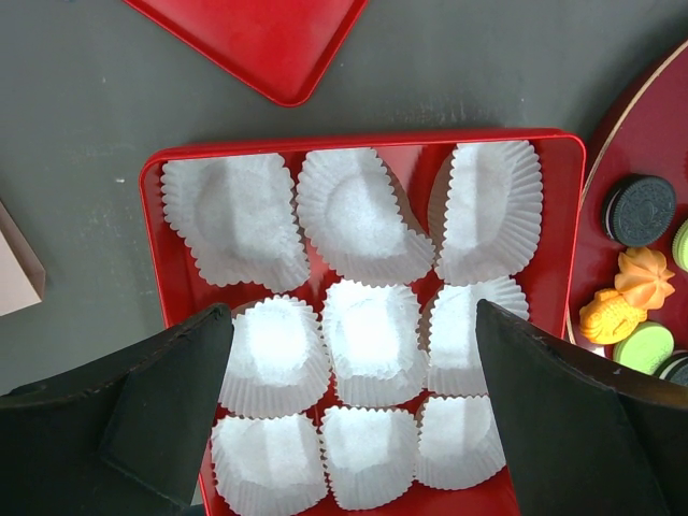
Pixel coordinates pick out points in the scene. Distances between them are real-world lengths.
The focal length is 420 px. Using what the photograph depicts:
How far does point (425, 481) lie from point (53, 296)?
265 mm

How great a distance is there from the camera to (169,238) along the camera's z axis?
0.200 m

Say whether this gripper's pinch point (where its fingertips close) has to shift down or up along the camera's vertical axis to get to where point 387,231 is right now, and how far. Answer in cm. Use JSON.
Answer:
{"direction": "up", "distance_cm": 3.5}

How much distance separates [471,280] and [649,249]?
138 millimetres

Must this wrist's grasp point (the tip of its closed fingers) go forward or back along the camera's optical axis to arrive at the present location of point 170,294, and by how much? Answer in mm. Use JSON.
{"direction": "forward", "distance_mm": 44}

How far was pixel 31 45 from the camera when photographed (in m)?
0.197

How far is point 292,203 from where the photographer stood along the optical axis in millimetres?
234

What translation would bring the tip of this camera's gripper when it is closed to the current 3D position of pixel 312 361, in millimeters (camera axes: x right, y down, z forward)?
(-24, 45, 113)

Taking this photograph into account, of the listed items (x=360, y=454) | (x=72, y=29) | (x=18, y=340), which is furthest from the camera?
(x=360, y=454)

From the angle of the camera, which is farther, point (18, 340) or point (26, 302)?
point (18, 340)

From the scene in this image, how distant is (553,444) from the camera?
0.091 meters

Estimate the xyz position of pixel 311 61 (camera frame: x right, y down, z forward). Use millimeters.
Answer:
(-20, -103, 219)

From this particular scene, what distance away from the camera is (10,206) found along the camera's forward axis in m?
0.217

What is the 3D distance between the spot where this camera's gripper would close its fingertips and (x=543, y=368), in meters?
0.070

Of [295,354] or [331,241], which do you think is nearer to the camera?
[331,241]

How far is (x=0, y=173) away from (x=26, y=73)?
0.171 ft

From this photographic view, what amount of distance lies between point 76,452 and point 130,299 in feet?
0.631

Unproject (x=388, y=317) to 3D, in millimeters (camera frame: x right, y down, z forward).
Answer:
(25, 38, 269)

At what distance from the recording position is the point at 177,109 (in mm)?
216

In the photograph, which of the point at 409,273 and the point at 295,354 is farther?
the point at 295,354

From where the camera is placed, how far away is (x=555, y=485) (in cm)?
9.0

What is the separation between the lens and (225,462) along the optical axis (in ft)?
0.881

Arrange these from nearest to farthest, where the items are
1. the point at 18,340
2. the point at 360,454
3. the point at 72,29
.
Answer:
the point at 72,29
the point at 18,340
the point at 360,454

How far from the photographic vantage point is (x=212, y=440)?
0.253m

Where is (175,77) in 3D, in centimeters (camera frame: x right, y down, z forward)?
(-8.8, -9.2, 21.1)

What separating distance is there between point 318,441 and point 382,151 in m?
0.179

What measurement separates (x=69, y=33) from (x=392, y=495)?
326 millimetres
